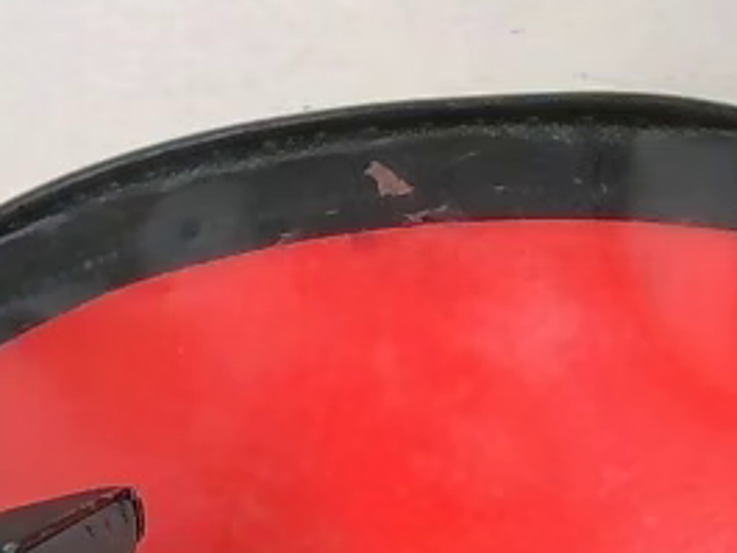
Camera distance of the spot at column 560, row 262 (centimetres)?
Around 14.1 centimetres

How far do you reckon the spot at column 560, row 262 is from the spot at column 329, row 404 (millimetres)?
Around 37 millimetres

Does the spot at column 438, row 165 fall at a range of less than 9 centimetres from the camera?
No

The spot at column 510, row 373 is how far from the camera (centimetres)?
Around 12.8 centimetres

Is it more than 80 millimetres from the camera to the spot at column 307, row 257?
Yes

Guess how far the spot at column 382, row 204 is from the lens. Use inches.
Around 5.9 inches

